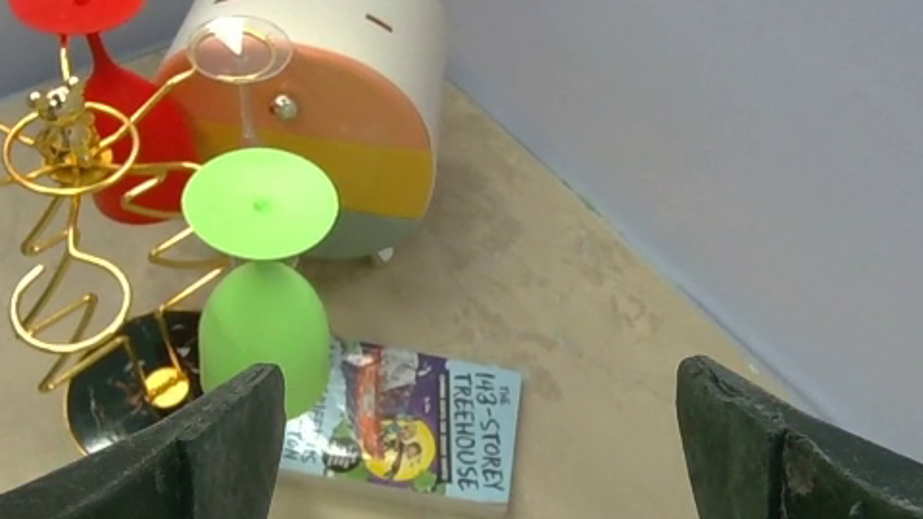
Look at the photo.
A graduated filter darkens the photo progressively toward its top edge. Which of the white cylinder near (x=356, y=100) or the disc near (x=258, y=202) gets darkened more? the white cylinder
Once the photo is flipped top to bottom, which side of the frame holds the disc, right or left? left
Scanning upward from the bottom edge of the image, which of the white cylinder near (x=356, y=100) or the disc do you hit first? the disc
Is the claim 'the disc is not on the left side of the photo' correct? no
